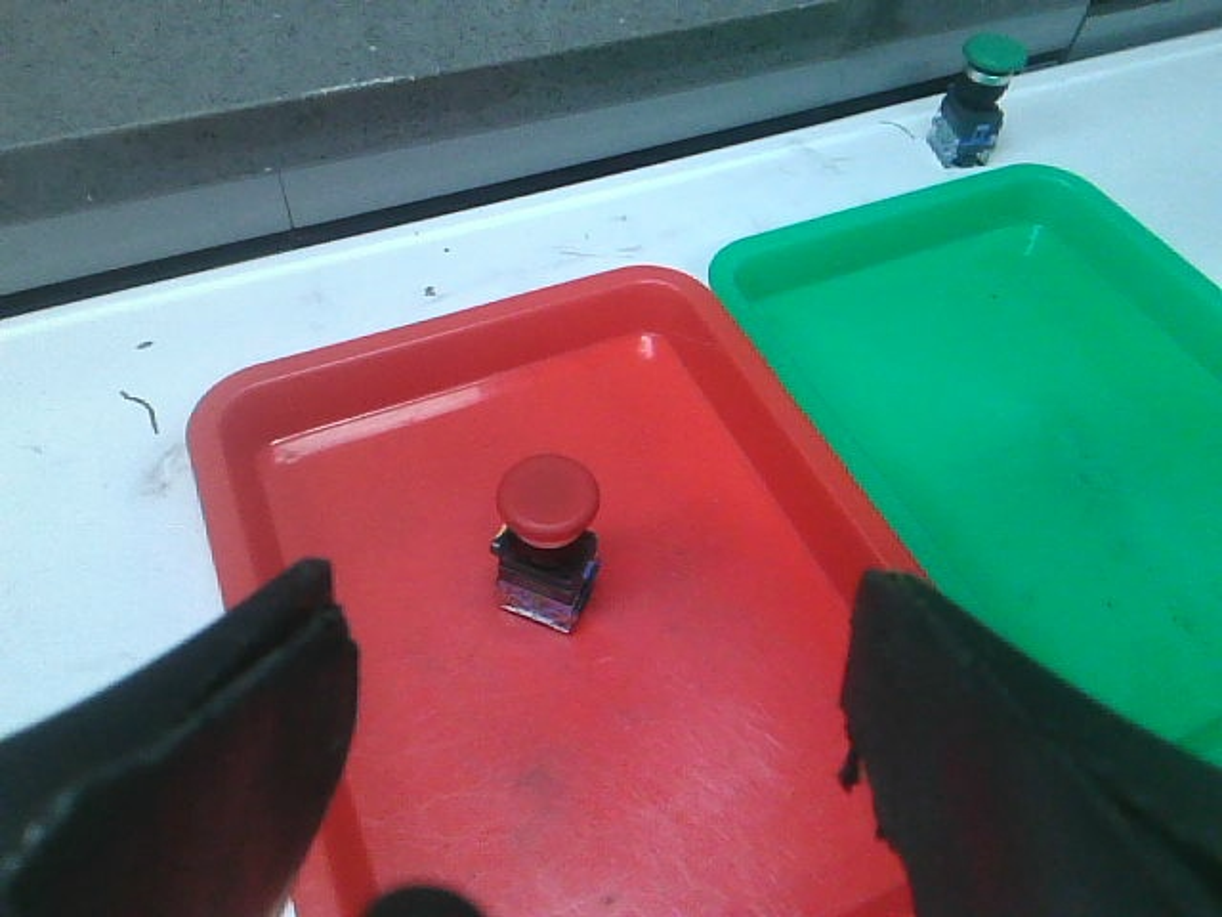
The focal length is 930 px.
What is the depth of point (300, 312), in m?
0.503
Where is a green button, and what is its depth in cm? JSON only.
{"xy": [990, 52], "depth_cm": 57.7}
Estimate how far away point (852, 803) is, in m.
0.351
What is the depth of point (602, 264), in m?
0.543
